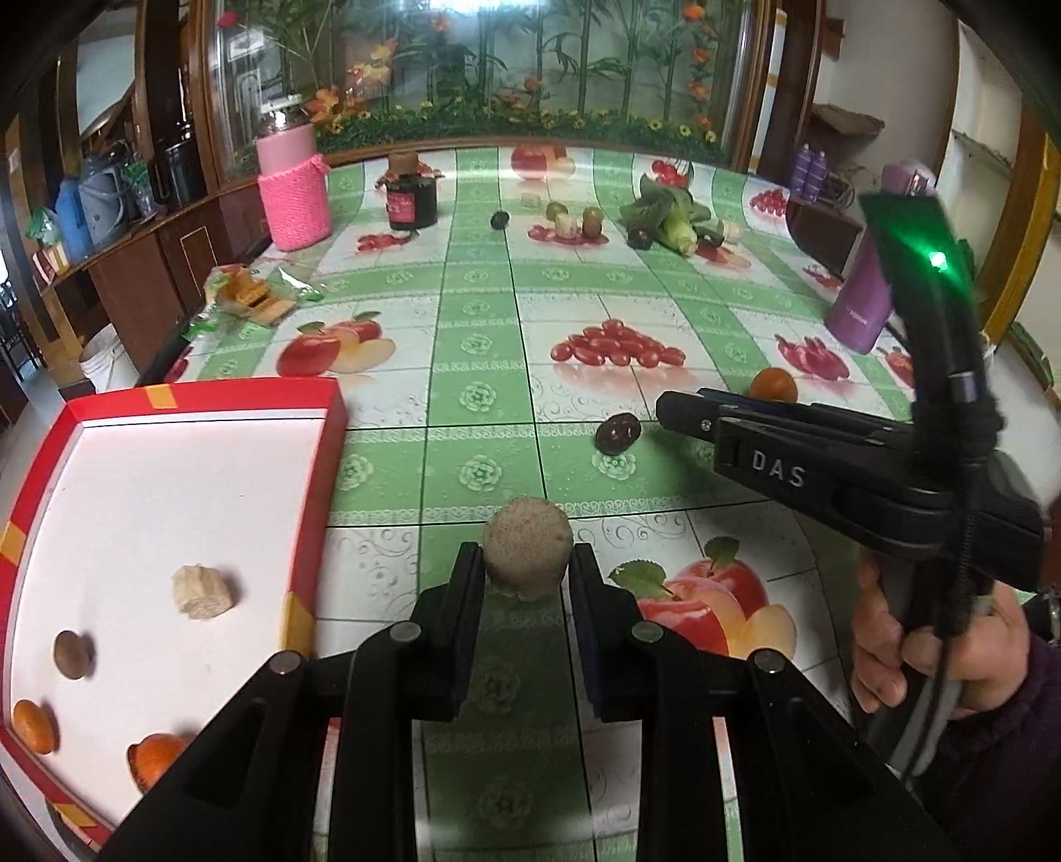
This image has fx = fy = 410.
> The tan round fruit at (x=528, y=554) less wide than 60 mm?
Yes.
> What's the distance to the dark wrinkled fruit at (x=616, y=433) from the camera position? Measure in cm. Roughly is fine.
Approx. 20 cm.
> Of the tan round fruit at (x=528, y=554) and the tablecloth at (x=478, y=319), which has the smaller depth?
The tan round fruit.
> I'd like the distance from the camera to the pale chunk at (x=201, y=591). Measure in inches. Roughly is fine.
Approx. 5 in.
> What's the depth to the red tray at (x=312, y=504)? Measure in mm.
Approx. 154 mm.
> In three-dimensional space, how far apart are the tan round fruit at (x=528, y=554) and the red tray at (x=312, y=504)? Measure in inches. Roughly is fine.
Approx. 4 in.
